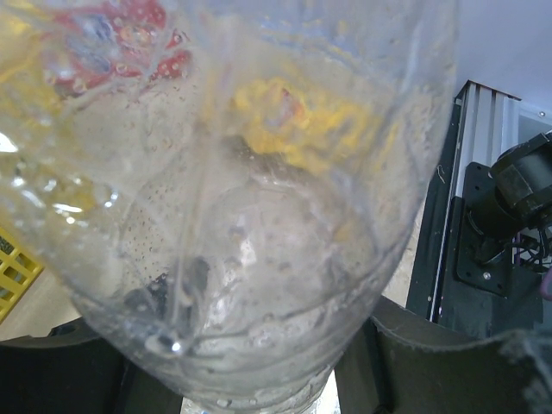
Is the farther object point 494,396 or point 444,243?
point 444,243

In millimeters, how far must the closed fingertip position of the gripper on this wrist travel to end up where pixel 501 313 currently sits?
385

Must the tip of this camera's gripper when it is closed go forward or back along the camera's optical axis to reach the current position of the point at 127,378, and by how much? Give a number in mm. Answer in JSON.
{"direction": "back", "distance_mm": 74}

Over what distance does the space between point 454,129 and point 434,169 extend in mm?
114

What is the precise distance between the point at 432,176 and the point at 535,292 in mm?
197

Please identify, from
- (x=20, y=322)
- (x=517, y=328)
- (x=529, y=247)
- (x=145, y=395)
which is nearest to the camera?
(x=145, y=395)

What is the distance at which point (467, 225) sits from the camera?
0.453m

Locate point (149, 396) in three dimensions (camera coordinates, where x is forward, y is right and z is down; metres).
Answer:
(0.087, -0.035, 0.049)

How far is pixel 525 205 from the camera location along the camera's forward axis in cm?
35.4

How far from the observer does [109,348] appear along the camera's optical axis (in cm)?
6.7

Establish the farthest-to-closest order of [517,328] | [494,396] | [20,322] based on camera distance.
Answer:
[517,328] → [20,322] → [494,396]

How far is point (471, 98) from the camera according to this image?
0.591m

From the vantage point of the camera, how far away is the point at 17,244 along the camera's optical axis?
1.014ft

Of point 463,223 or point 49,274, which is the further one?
point 463,223

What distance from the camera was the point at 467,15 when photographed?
0.521 m

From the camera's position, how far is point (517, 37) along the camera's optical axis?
0.519 metres

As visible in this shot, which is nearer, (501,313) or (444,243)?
(501,313)

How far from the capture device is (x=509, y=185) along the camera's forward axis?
36.8cm

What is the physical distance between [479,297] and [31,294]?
0.514 metres

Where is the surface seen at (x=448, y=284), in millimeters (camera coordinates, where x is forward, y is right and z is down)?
(415, 207, 92)

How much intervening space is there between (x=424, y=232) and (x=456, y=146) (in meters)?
0.186

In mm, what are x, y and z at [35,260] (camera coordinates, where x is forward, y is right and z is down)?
(343, -254, 53)

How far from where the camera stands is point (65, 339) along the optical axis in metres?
0.065

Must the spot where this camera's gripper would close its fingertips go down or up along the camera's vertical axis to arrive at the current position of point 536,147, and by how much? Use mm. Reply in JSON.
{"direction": "up", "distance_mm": 90}

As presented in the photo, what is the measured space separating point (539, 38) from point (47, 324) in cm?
76.1

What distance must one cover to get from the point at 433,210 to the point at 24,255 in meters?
0.491

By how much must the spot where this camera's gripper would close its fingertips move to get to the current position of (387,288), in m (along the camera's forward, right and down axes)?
(0.258, 0.137, 0.071)
